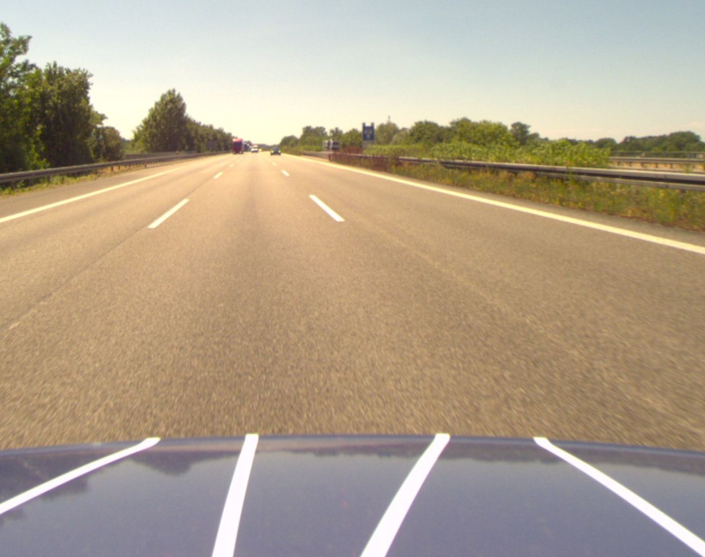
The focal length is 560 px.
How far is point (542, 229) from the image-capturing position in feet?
35.8

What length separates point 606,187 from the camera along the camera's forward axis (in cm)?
1386

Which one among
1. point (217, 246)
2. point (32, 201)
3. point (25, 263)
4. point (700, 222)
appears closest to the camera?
point (25, 263)

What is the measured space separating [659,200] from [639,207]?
70cm

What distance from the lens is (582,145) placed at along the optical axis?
1592cm

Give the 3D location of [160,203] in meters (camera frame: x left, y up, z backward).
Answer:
(5.81, 2.18, -16.14)

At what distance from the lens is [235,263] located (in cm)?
800

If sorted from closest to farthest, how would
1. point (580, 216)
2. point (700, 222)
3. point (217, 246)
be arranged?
point (217, 246) → point (700, 222) → point (580, 216)

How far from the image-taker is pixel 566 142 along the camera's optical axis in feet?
54.9

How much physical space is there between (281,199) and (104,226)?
6466mm

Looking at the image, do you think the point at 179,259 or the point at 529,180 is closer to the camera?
the point at 179,259

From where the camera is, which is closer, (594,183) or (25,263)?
(25,263)

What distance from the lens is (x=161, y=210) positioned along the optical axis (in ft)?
47.4

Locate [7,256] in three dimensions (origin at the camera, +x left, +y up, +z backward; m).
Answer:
(5.56, 0.27, -8.37)

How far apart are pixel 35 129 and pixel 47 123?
0.96 meters

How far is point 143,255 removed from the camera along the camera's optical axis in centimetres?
858

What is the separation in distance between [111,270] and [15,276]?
1274 millimetres

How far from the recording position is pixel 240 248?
9.24 m

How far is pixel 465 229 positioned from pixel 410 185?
10.0 meters

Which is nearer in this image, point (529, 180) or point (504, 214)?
point (504, 214)

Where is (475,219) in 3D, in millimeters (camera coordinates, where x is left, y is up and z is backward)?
(-2378, 1266, -12113)

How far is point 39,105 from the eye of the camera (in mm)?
32578

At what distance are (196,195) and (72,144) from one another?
2247 centimetres
